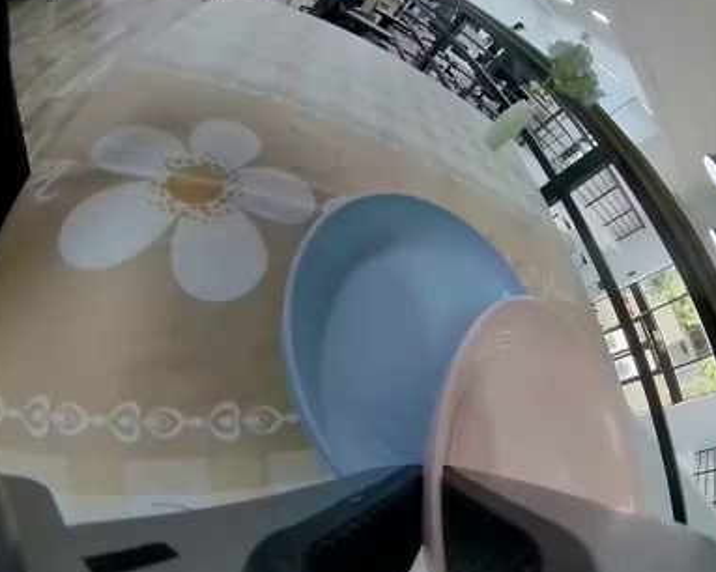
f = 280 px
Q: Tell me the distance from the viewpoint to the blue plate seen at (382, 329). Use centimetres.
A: 20.0
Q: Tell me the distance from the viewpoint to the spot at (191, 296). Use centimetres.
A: 16.5
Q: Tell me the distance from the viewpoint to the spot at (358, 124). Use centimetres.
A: 34.4
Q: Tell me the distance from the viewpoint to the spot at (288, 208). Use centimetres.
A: 22.8
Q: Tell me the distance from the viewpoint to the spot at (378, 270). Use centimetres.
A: 22.0
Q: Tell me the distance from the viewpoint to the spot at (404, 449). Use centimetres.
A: 15.8
